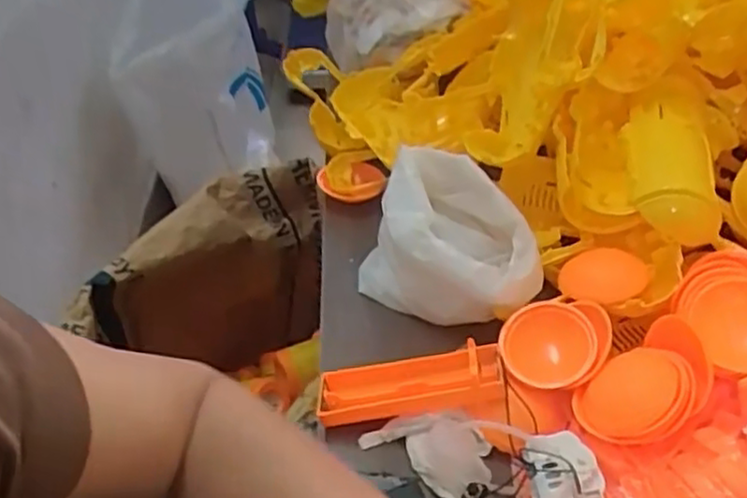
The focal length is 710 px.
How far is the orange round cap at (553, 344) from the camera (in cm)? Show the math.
Endpoints: (497, 343), (597, 343)
Real size ≈ 6.0 cm
Size in pixels = 597 − 497 = 100 px
Depth = focal length × real size / size in pixels = 710 × 6.0 / 100 = 42.6 cm
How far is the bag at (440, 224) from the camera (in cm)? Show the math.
Endpoints: (358, 269), (543, 269)
Real size ≈ 12.8 cm
Size in pixels = 543 − 358 = 185 px
Depth = focal length × real size / size in pixels = 710 × 12.8 / 185 = 49.1 cm
